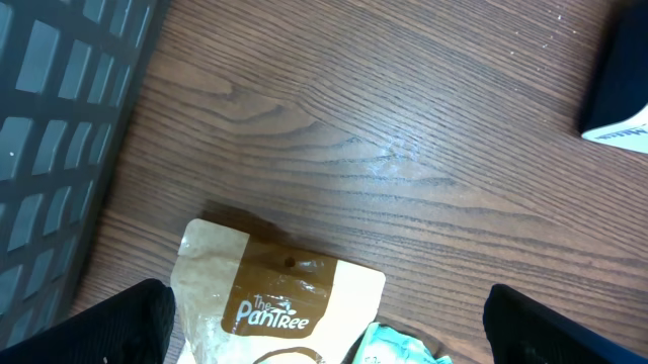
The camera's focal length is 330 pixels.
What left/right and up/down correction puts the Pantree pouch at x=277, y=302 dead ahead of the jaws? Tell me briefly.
It needs 32 millimeters to the left and 103 millimeters down.
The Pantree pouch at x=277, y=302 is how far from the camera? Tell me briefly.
Roughly 228 millimeters from the viewpoint.
